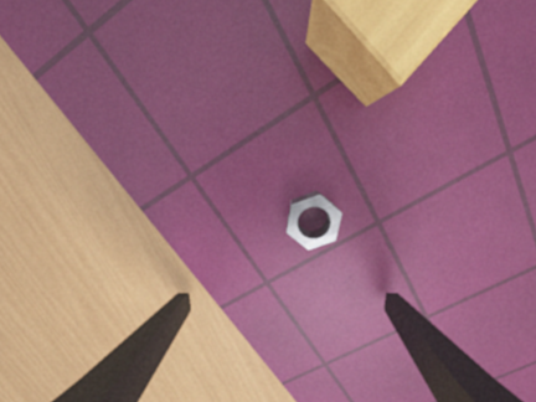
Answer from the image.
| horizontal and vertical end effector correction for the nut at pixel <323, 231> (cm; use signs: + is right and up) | [1.4, 3.3] |
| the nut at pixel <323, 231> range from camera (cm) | 9.5 |
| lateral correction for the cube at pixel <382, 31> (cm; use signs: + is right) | 2.3 |
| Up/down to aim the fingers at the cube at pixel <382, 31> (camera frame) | up |
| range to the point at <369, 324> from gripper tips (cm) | 4.4 |
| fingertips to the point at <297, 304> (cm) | 0.9 |
